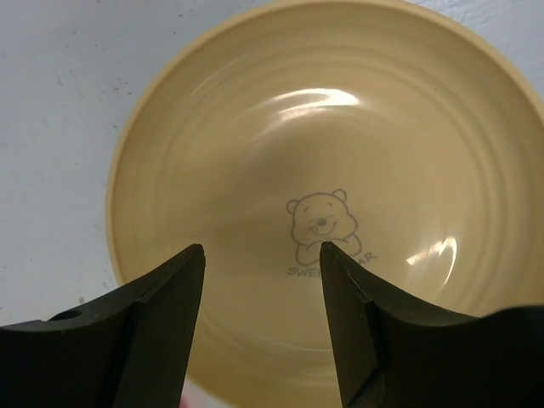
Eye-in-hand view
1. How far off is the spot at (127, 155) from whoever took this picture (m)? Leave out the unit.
0.147
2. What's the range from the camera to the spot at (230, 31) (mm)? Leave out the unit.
131
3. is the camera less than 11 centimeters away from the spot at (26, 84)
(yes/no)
No
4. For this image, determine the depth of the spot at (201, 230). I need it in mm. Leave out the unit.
174
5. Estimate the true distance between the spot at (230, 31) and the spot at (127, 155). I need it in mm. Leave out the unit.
68
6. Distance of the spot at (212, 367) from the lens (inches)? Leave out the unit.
7.1
